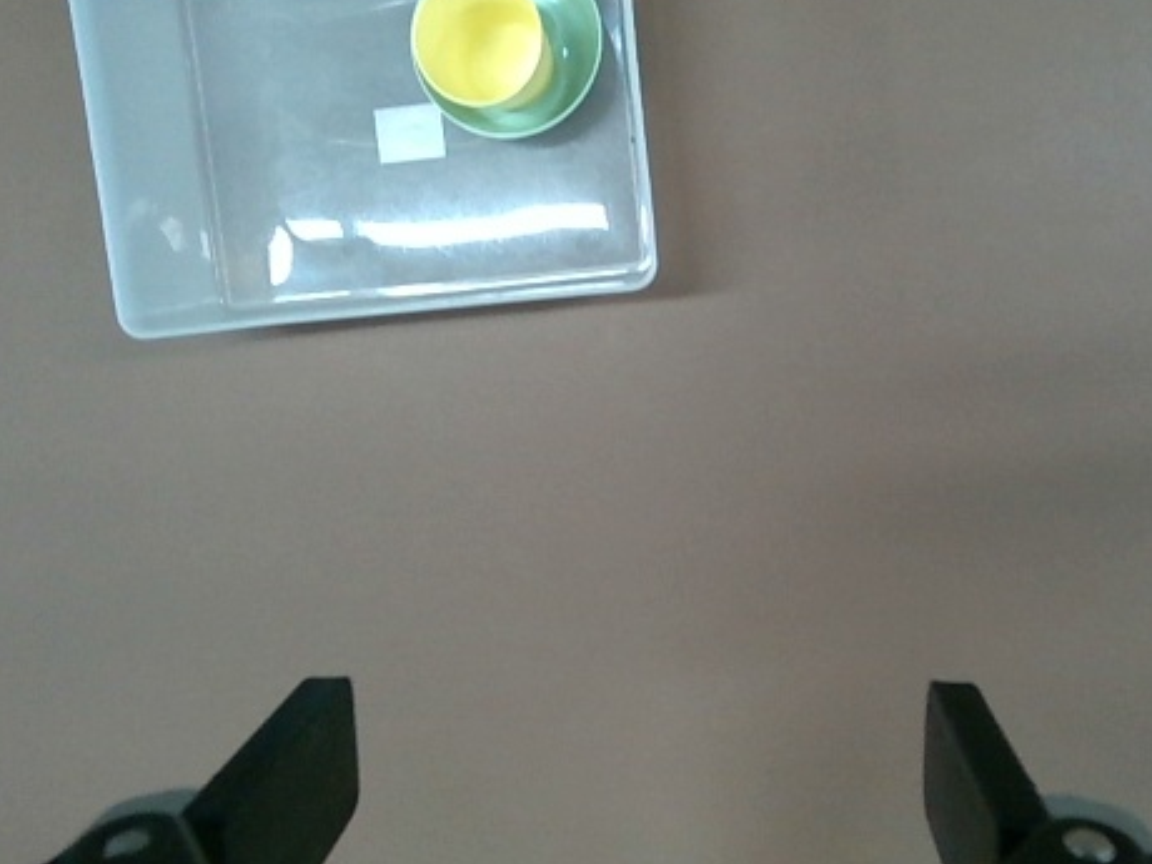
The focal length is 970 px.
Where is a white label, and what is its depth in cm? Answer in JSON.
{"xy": [409, 136], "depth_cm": 64.2}
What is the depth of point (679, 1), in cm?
62.8
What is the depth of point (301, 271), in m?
0.652
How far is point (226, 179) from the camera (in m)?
0.647
